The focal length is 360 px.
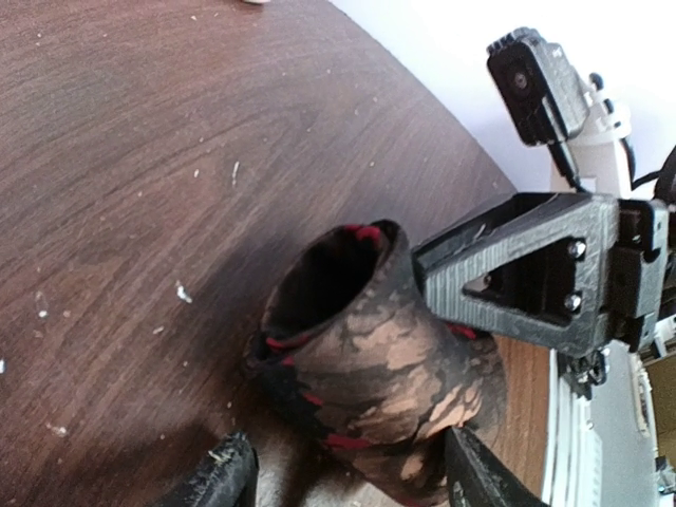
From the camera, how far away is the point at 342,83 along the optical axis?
10.19 inches

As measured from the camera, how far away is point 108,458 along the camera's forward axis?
7.5 cm

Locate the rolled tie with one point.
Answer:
(380, 344)

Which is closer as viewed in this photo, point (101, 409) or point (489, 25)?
point (101, 409)

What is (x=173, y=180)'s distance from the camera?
5.11 inches

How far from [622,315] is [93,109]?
0.803 feet

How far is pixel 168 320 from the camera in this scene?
0.347ft

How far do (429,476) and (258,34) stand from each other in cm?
28.2

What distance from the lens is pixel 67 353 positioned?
0.263 ft

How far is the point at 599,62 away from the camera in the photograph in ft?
1.068

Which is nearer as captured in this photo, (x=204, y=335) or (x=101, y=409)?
(x=101, y=409)

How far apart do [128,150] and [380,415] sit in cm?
13.4

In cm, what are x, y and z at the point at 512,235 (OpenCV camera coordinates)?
(5.8, -1.0, 11.5)

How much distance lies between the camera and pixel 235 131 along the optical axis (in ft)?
0.535

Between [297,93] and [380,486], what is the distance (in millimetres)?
219

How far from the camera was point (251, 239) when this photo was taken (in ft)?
0.465

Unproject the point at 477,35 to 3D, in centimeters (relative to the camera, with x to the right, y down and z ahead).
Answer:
(16.2, -28.6, 36.2)

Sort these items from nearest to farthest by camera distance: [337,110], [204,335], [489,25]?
[204,335] < [337,110] < [489,25]
